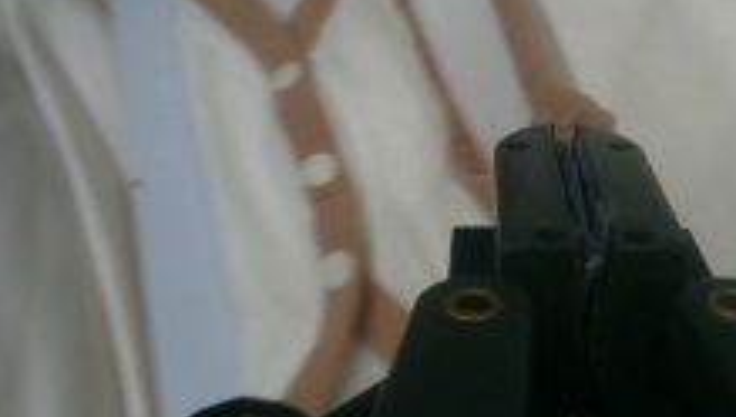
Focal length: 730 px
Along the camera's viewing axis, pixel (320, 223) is 7.0 inches out.
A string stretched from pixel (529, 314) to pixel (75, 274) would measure 7.0 inches.
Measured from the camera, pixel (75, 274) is 8.6 inches away.
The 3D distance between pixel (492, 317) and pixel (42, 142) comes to 7.8 inches.
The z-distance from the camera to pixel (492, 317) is 2.8 inches.
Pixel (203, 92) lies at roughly 7.9 inches from the camera.
